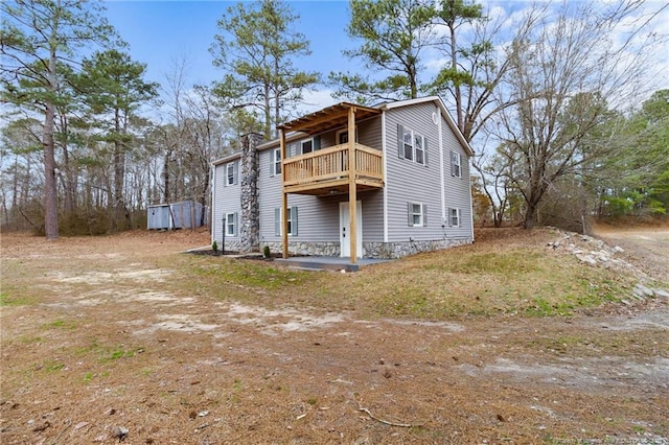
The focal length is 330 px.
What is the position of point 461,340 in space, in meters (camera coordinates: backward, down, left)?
(-4.80, 1.70, -1.83)

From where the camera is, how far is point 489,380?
134 inches

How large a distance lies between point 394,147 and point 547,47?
8336 mm

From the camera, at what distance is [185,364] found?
383cm

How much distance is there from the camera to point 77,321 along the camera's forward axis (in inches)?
225

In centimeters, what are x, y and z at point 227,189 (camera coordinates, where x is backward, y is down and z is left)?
(-1861, -184, 600)

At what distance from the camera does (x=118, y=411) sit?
280 cm

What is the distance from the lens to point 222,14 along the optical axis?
22.2 meters

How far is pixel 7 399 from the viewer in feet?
10.2

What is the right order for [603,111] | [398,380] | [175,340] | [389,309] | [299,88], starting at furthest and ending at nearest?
[299,88] → [603,111] → [389,309] → [175,340] → [398,380]

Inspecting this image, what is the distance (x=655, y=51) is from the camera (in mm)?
9664

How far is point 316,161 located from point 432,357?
8999 millimetres

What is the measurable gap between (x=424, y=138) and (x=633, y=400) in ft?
42.7

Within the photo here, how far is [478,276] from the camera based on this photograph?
27.6 feet

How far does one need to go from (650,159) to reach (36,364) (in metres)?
21.5

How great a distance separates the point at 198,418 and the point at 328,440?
109 centimetres

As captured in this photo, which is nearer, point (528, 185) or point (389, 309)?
point (389, 309)

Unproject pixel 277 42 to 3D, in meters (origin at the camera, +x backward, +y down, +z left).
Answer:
(-23.19, -12.58, 3.97)

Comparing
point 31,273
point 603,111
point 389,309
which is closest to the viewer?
point 389,309

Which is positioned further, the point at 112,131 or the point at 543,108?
the point at 112,131

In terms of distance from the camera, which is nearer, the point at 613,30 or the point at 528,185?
the point at 613,30

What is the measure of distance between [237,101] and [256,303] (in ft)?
65.7

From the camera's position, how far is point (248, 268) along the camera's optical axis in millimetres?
11688
